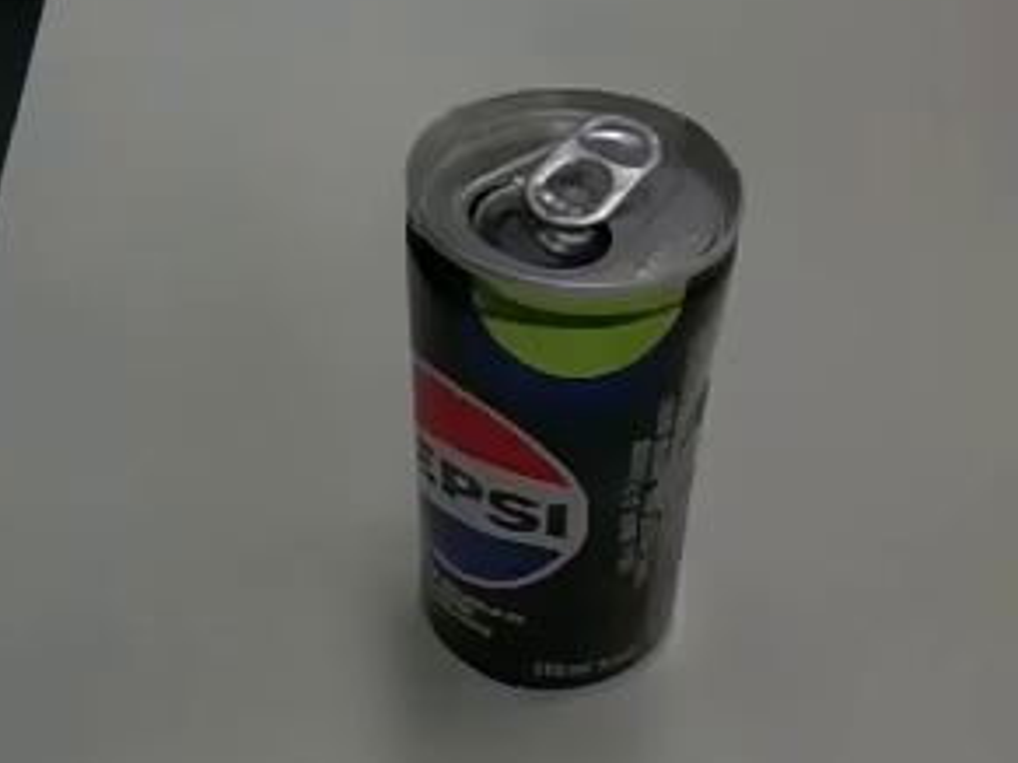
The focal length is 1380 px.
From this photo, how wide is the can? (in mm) Around 46 mm, I'd say.
